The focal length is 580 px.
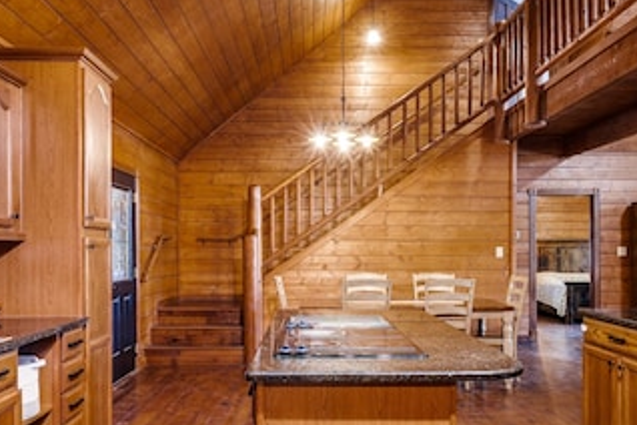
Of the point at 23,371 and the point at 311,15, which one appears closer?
the point at 23,371

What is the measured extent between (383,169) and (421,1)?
246cm

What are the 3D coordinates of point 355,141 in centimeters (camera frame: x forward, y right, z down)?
(700, 45, -82)

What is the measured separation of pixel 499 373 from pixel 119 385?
4.36 m

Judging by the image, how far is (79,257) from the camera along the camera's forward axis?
10.3 feet

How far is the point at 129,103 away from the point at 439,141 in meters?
3.50

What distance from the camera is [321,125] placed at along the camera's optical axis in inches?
309

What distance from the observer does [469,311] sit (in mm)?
4960

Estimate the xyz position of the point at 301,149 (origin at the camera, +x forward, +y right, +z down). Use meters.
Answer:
(7.82, -0.22, -0.81)

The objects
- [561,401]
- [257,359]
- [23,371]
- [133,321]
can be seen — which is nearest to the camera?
[257,359]

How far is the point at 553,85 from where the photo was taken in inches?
205

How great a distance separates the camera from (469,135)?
6873 millimetres

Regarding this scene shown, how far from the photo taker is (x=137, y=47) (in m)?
4.43

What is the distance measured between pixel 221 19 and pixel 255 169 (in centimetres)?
298

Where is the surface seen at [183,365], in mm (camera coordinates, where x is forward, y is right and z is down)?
(6114, -1446, 1655)

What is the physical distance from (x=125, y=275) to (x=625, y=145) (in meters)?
6.36

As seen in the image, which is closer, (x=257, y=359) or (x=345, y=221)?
(x=257, y=359)

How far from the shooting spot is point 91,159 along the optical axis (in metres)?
3.30

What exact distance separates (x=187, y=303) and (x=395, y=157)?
10.4ft

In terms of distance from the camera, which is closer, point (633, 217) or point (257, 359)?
point (257, 359)

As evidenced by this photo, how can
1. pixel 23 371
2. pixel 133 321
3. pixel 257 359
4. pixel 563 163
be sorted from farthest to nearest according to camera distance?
pixel 563 163 > pixel 133 321 > pixel 23 371 > pixel 257 359

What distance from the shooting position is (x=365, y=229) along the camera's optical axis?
664 cm

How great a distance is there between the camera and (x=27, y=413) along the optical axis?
2.64 meters
